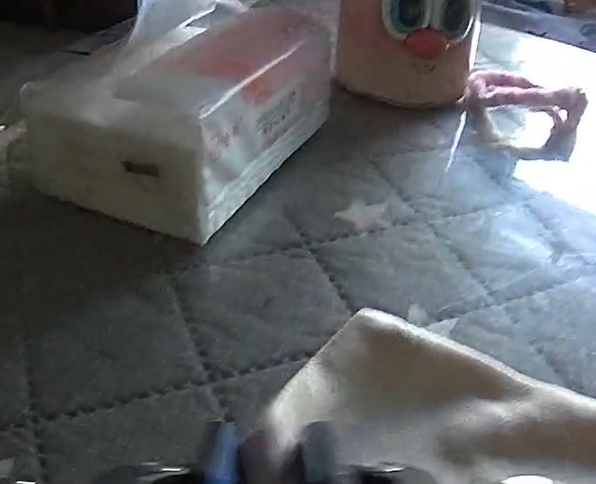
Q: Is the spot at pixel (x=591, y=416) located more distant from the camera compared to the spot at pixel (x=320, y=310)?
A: no
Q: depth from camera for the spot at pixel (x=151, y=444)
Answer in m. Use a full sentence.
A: From the lens, the spot at pixel (x=151, y=444) is about 0.176 meters away.
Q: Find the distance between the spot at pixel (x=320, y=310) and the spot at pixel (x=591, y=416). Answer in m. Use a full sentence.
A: The spot at pixel (x=591, y=416) lies at a distance from the spot at pixel (x=320, y=310) of about 0.097 meters.
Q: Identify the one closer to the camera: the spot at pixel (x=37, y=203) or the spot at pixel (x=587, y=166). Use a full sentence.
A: For the spot at pixel (x=37, y=203) versus the spot at pixel (x=587, y=166), closer to the camera is the spot at pixel (x=37, y=203).
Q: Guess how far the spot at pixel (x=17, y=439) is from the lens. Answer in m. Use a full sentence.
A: From the lens, the spot at pixel (x=17, y=439) is about 0.173 meters away.
